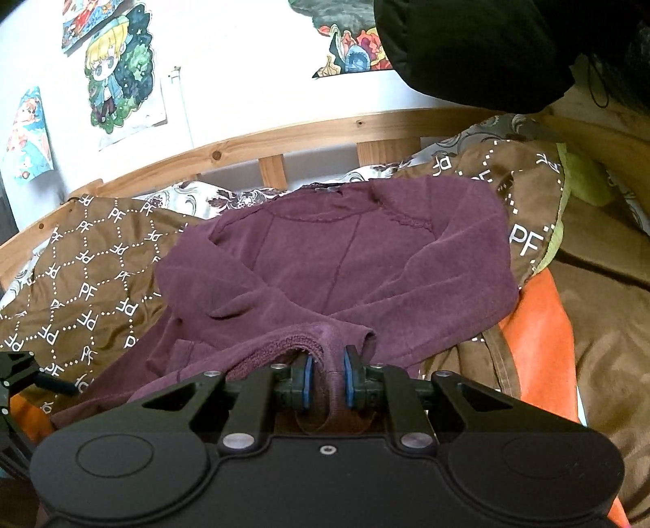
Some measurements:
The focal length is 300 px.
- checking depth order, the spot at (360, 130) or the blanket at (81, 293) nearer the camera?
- The blanket at (81, 293)
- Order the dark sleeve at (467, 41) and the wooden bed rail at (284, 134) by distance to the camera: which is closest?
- The dark sleeve
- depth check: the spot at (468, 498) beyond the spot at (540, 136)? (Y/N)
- N
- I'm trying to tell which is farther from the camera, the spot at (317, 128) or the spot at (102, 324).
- The spot at (317, 128)
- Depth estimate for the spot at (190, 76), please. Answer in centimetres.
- 50.3 cm
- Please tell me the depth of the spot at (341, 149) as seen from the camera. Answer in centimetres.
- 53.1 cm
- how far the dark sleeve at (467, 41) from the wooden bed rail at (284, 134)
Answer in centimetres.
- 38.1 cm
